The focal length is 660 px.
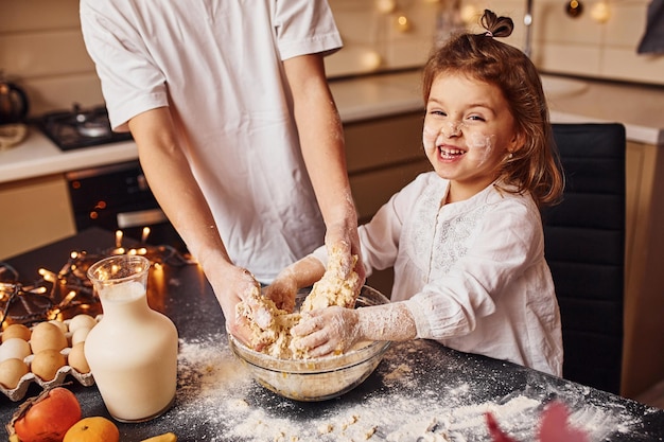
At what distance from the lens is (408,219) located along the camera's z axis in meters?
1.33

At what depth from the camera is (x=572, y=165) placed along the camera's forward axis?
5.22 feet

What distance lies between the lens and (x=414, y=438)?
0.88 meters

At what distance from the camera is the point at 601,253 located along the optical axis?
1578mm

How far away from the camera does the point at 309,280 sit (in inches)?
47.4

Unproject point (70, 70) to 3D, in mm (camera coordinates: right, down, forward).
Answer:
(-1035, -596, 2615)

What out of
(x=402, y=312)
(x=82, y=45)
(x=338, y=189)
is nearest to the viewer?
(x=402, y=312)

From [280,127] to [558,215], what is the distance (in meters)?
0.72

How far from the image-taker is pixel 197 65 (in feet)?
4.68

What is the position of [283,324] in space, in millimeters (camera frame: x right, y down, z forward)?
(-73, 157, 997)

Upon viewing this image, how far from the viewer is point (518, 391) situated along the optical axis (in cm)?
97

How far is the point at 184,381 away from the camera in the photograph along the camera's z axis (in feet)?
3.43

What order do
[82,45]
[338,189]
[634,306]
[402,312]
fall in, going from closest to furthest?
[402,312] → [338,189] → [634,306] → [82,45]

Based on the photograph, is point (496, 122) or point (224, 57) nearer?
point (496, 122)

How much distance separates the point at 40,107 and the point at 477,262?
210 cm

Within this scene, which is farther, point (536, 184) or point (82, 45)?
point (82, 45)

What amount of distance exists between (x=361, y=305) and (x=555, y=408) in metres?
0.37

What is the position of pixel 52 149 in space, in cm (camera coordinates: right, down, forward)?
(-92, -23, 217)

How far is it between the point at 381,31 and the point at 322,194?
6.75 ft

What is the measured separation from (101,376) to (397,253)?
2.12ft

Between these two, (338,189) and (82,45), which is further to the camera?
(82,45)

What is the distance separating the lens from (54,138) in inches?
88.0

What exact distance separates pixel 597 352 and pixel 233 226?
94cm
